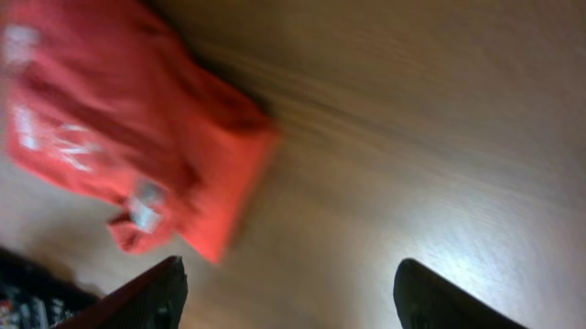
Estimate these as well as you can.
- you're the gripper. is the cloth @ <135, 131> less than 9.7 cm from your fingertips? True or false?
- false
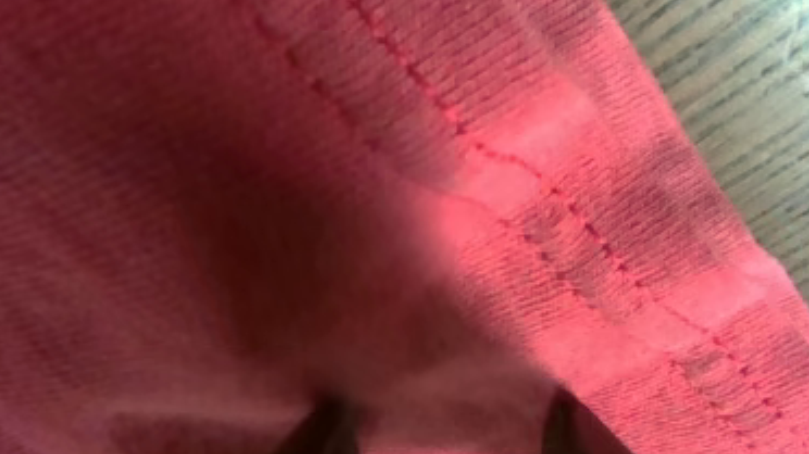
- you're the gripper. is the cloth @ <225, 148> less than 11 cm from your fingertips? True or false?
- true
